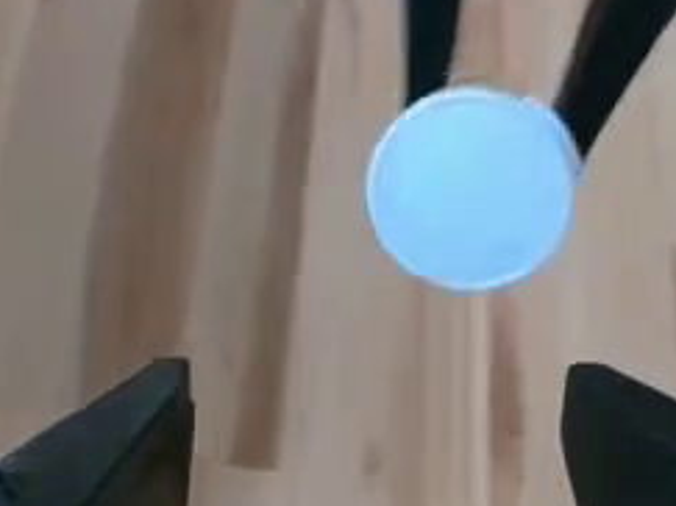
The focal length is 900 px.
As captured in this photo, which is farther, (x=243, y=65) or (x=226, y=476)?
(x=243, y=65)

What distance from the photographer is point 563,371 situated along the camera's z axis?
40.2 centimetres

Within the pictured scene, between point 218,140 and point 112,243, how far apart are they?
0.222 feet

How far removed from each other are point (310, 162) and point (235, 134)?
36 millimetres

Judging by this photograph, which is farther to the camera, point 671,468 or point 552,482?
point 552,482

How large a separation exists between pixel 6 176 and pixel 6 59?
5.6 centimetres

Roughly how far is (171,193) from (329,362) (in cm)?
9.8

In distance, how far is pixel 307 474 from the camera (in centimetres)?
35.3

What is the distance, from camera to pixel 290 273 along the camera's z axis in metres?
0.383

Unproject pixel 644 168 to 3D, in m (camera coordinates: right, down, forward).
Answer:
(0.154, -0.043, 0.458)

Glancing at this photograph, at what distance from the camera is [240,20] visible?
42.4 centimetres

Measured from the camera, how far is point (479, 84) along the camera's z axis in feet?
1.470

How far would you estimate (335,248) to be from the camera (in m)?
0.393

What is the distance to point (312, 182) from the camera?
402 mm

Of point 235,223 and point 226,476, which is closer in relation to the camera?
point 226,476

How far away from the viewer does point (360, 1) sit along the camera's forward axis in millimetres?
448

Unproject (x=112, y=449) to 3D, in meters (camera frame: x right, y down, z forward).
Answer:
(-0.020, 0.017, 0.078)

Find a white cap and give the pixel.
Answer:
(474, 190)
